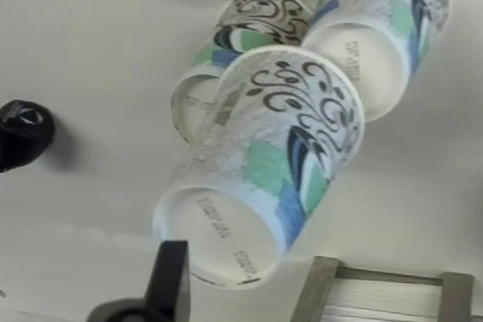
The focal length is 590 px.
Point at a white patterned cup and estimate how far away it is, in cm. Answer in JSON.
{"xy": [277, 143], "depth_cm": 26.6}
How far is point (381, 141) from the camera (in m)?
0.471
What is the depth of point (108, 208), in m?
0.616
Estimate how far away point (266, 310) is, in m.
0.629
